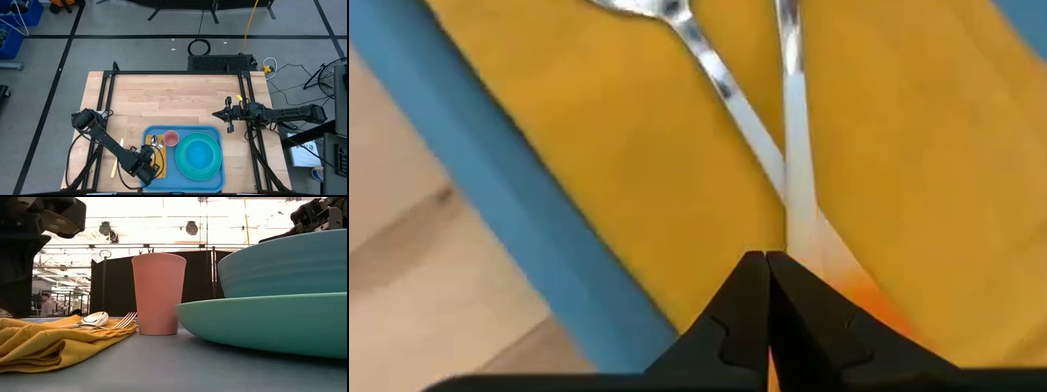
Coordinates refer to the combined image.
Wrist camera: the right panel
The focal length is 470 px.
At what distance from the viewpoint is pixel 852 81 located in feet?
0.44

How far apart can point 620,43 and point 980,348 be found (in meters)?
0.14

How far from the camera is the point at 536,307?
15.1 cm

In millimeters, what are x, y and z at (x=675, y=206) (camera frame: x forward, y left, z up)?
(133, 6, -3)

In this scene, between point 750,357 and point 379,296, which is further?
point 379,296

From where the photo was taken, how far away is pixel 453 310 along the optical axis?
15.2cm

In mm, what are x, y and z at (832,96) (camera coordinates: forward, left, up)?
(134, -39, 29)

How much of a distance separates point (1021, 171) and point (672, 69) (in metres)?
0.11

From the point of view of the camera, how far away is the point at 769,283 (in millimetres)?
87

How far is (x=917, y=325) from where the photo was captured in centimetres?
13.5

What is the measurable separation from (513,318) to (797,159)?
0.332 feet

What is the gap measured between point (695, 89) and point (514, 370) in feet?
0.35

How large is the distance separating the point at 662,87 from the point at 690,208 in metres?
0.04

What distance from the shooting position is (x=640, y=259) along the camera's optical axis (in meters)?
0.13

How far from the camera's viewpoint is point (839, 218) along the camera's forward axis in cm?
13.5

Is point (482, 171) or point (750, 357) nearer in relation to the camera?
point (750, 357)

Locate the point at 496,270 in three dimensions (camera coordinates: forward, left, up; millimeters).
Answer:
(150, 63, -23)

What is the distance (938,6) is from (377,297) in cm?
19.3

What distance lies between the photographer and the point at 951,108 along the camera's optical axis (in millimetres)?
133

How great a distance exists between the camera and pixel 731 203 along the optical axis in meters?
0.13

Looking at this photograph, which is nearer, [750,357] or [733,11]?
[750,357]
